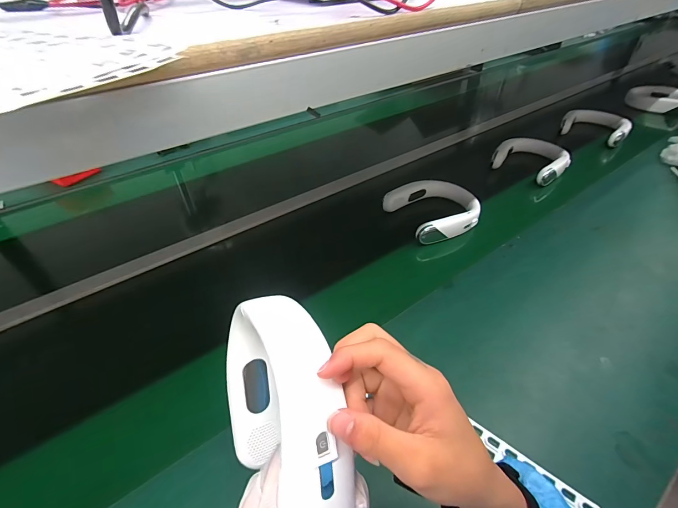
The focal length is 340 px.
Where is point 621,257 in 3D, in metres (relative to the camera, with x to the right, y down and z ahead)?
(0.567, 0.006, 0.688)

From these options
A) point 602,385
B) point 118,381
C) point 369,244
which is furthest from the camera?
point 369,244

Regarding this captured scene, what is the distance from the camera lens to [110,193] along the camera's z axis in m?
1.05

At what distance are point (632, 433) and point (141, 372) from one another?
891 mm

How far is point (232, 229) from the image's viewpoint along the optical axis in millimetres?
896

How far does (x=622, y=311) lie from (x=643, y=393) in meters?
0.15

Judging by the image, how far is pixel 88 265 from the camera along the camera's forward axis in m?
1.07

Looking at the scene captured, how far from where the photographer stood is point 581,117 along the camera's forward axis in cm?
122.7

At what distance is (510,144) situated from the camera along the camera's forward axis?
1.05 meters

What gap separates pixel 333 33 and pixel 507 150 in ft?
3.01

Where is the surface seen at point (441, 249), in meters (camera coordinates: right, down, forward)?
(0.242, -0.011, 0.809)

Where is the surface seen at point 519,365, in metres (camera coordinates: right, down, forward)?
(0.279, 0.173, 0.529)

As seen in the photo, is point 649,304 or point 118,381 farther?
point 118,381

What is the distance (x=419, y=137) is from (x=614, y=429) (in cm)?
149.6

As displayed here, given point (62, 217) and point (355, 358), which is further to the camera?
point (62, 217)

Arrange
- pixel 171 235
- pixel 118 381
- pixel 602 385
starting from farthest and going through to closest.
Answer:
pixel 171 235 > pixel 118 381 > pixel 602 385

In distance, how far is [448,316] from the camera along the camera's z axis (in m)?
0.58

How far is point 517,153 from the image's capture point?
1052 millimetres

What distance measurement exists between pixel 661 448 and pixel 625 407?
0.05m

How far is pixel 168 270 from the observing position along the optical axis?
0.83 m

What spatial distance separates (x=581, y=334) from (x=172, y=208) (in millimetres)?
1213

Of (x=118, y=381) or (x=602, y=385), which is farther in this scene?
(x=118, y=381)

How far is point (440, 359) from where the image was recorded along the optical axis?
54.8 cm
